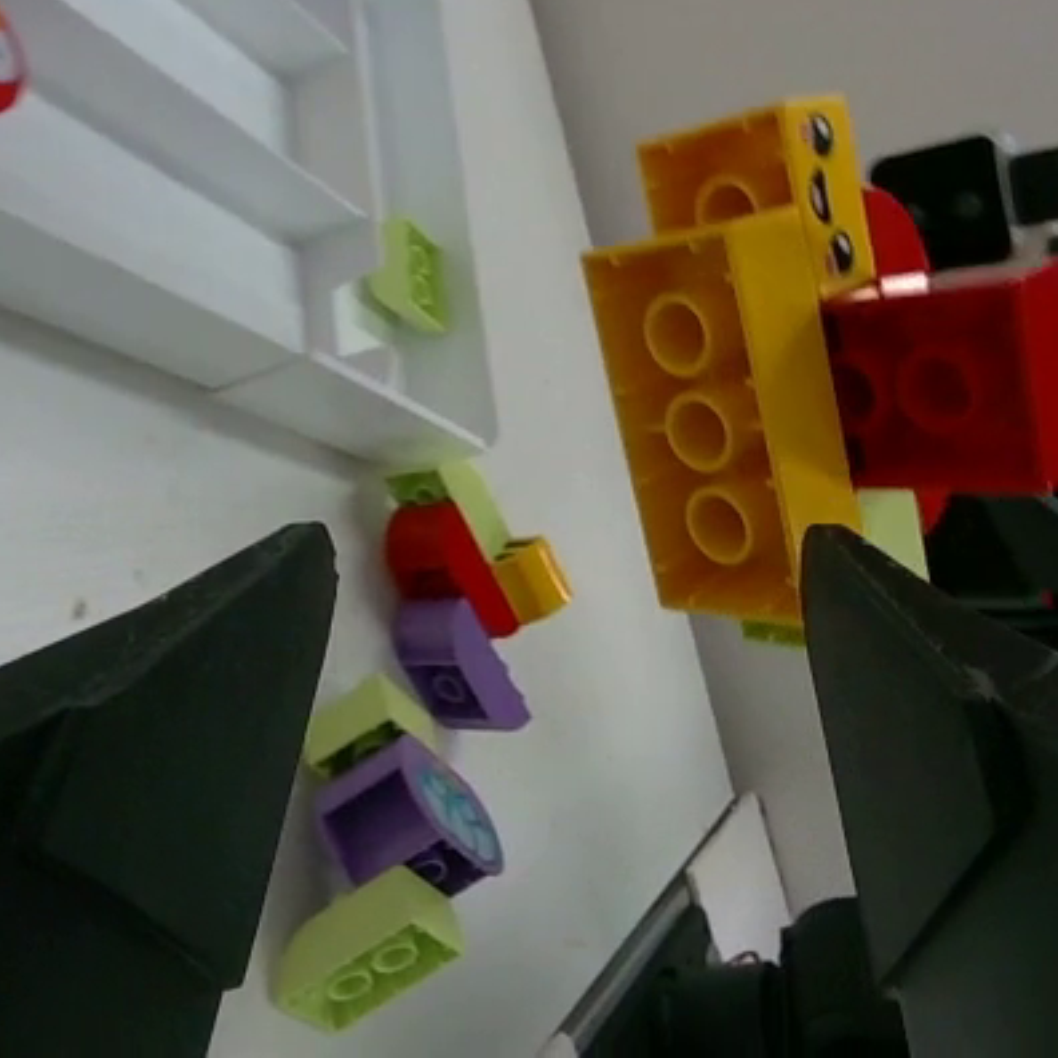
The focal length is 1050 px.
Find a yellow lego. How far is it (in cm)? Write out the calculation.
Pixel: (784, 156)
Endpoints: (652, 229), (861, 187)
Size in the image = √((861 - 652)² + (229 - 187)²) = 213 px
Real size ≈ 3.6 cm
Depth = focal length × real size / size in the image = 1050 × 3.6 / 213 = 17.7 cm
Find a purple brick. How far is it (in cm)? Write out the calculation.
Pixel: (396, 810)
Endpoints: (345, 872), (470, 790)
Size in the image = √((470 - 345)² + (872 - 790)²) = 149 px
Real size ≈ 4.9 cm
Depth = focal length × real size / size in the image = 1050 × 4.9 / 149 = 34.5 cm
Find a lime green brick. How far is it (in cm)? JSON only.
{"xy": [386, 936], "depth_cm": 30.0}
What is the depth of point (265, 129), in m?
0.417
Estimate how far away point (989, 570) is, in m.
0.248
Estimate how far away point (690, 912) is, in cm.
60.9
